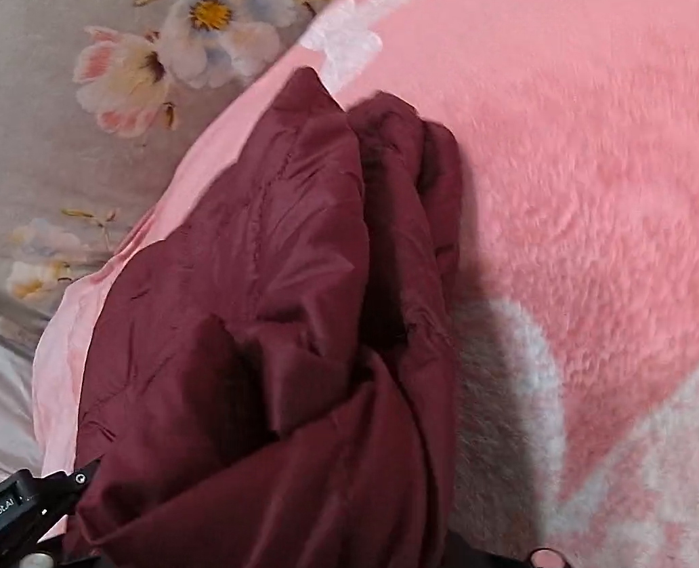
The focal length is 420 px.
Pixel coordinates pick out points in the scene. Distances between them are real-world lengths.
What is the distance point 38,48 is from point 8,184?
11.58 inches

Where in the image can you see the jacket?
(286,369)

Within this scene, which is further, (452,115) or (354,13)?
(354,13)

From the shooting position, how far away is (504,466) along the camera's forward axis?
0.108 meters

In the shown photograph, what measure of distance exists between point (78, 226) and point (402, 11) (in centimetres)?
73.4

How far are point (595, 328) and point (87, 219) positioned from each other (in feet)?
2.897

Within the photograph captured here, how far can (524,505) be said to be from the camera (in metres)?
0.097

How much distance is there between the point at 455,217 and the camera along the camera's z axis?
0.171 m

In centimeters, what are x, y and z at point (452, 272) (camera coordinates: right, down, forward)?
(4.0, -0.5, 15.9)

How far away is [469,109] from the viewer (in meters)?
0.210

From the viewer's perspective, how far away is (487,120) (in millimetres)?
193

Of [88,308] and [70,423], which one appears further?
[88,308]

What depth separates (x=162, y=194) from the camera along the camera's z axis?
0.760 metres

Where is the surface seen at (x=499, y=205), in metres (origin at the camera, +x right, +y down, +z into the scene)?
(0.060, -0.032, 0.159)

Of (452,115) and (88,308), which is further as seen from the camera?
(88,308)

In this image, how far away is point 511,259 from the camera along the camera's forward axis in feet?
0.467

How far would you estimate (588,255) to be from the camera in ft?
0.389
